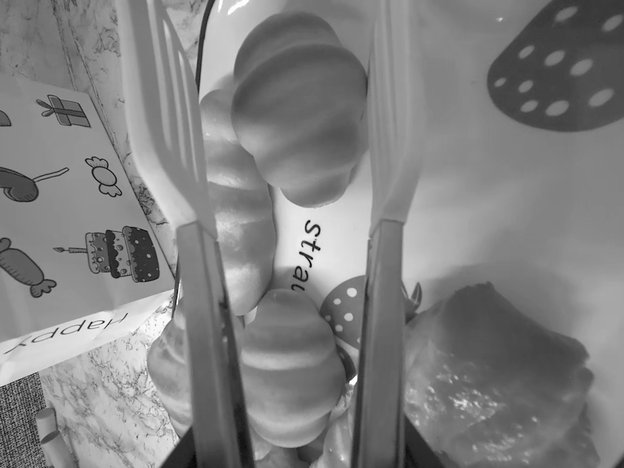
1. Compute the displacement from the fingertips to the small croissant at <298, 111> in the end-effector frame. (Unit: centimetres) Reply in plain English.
Should be 0.1 centimetres left, 8.1 centimetres up and 7.5 centimetres forward.
